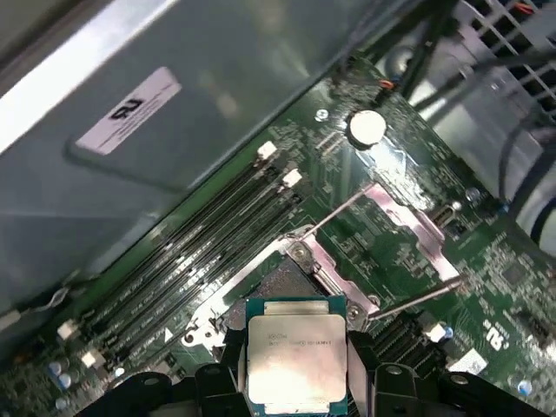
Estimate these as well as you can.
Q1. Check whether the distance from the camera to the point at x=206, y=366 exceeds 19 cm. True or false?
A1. False

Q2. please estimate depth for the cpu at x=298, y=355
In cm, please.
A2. 14.9 cm

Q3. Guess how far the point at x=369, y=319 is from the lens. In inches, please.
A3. 7.8 in

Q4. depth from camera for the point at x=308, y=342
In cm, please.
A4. 15.0 cm

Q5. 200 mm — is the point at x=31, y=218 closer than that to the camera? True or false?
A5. True

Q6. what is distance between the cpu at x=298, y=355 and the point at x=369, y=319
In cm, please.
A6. 6.6 cm

